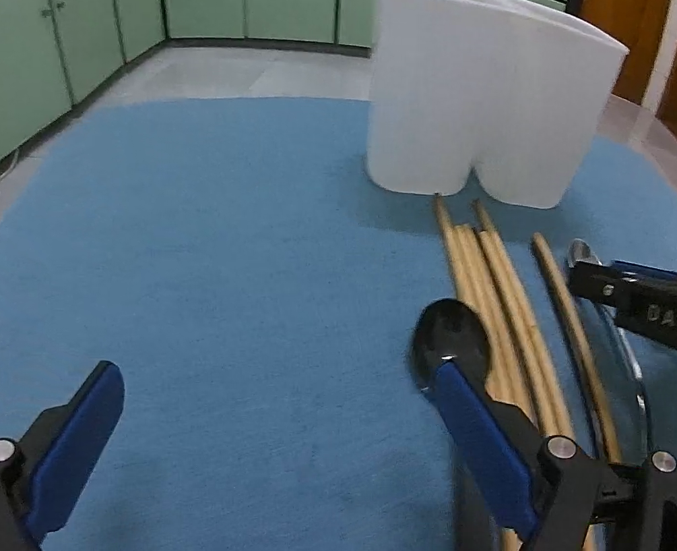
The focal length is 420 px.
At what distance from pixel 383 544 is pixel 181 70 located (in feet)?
6.52

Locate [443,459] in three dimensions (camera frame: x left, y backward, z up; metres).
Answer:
(-0.040, -0.138, -0.067)

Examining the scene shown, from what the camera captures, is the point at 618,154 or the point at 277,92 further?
the point at 277,92

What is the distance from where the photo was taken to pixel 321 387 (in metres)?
0.15

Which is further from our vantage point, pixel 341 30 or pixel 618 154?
pixel 341 30

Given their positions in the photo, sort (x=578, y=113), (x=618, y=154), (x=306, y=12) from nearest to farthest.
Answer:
(x=578, y=113) → (x=618, y=154) → (x=306, y=12)

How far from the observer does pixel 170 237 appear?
0.20m

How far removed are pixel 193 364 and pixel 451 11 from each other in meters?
0.20

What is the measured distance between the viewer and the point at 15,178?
1029 millimetres

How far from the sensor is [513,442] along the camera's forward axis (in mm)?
76

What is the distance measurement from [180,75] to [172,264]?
1791 mm

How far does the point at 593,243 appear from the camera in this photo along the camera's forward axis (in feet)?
0.75

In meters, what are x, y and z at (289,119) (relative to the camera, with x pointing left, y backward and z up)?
(0.034, -0.291, 0.116)

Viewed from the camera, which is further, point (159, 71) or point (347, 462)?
point (159, 71)

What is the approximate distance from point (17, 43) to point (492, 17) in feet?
4.83

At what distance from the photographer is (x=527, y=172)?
24.0cm

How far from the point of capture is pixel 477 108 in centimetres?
21.3

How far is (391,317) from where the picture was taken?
7.04 inches

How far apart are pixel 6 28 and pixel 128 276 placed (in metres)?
1.38

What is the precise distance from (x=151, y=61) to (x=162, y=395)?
213.2 cm

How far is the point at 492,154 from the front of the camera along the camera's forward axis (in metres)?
0.24

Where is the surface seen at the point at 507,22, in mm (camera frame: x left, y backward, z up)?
(-91, -170, 124)

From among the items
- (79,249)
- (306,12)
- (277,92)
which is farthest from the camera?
(306,12)
